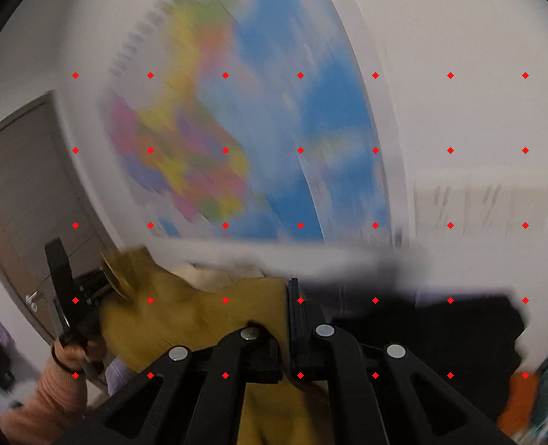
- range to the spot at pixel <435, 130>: 22.5 cm
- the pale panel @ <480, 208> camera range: 23.1 cm
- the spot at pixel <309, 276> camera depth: 49.7 cm
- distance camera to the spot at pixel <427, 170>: 25.8 cm
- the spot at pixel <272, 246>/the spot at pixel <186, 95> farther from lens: The spot at pixel <272, 246>
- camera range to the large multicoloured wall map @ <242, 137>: 38.9 cm
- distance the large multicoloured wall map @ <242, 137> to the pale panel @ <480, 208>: 40.8 cm
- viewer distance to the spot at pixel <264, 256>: 54.4 cm
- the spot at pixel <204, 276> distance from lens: 61.3 cm
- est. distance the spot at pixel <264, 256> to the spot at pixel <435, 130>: 44.2 cm
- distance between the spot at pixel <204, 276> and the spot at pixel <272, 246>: 24.1 cm
